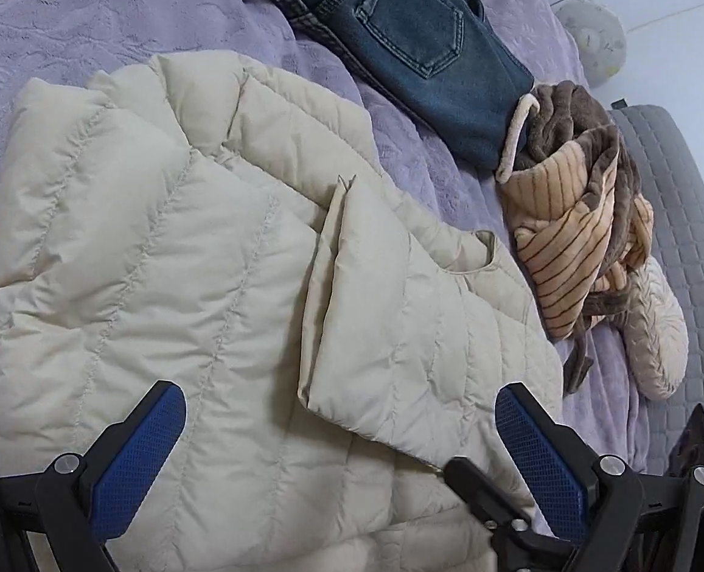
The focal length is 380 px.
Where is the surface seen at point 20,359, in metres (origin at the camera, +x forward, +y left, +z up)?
(0.081, 0.103, -0.024)

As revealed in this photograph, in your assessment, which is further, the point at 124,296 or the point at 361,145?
the point at 361,145

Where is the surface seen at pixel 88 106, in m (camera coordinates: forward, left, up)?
(0.098, 0.093, 0.063)

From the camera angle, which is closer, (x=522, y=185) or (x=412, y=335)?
(x=412, y=335)

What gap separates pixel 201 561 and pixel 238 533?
0.021 meters

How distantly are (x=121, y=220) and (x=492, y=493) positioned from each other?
0.575 feet

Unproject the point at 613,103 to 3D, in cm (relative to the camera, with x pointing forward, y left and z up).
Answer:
(139.1, -133.3, 90.6)

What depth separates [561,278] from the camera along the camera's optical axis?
0.428 meters

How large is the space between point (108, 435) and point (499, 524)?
0.471 feet

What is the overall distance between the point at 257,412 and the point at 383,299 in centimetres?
7.7

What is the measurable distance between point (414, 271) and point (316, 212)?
0.201 feet

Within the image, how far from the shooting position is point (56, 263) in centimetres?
9.2

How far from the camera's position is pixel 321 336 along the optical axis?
0.484 ft

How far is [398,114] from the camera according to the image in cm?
31.6

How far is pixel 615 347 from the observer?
0.663 metres

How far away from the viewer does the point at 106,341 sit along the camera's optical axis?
4.05 inches

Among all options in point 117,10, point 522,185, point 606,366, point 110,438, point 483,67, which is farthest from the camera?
point 606,366

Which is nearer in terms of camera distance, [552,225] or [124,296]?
[124,296]

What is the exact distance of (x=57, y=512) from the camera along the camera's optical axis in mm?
46

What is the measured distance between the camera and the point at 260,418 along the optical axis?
0.134 meters

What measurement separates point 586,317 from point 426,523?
18.93 inches

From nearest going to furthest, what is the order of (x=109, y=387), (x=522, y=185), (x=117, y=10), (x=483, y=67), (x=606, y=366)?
(x=109, y=387), (x=117, y=10), (x=483, y=67), (x=522, y=185), (x=606, y=366)

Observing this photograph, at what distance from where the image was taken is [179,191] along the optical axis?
4.87 inches
